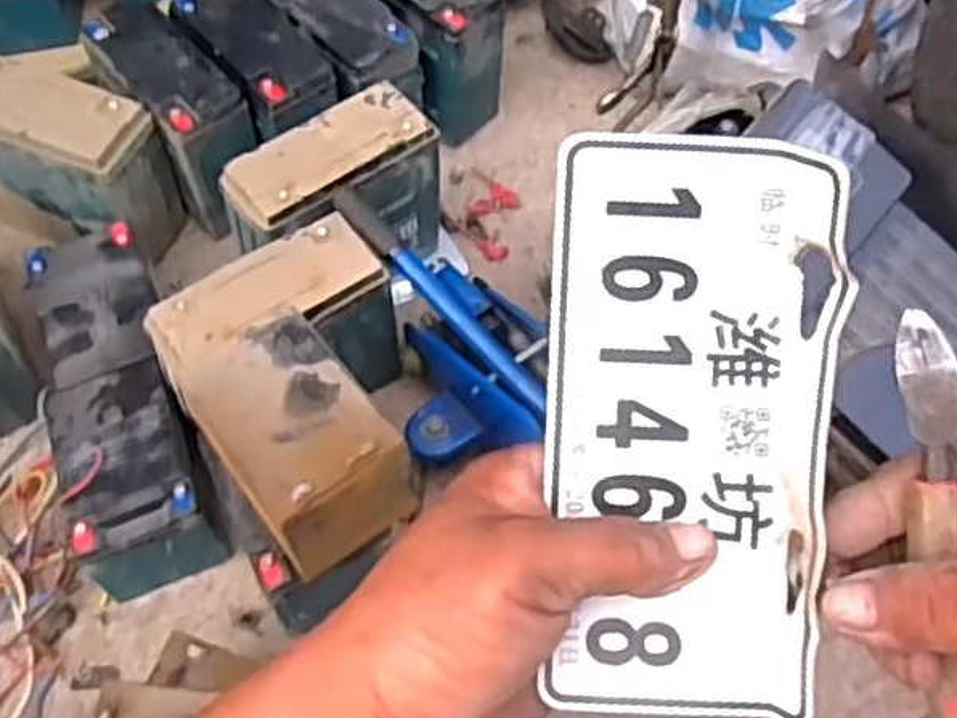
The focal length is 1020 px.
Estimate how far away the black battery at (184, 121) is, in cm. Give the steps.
Edge pixels: (89, 19), (228, 232)
Actual size ≈ 24.2 cm
Size in the image = sqrt((228 - 89)^2 + (232 - 19)^2) = 254 px
Depth = focal length * actual size / size in the image = 1020 * 24.2 / 254 = 97.2 cm
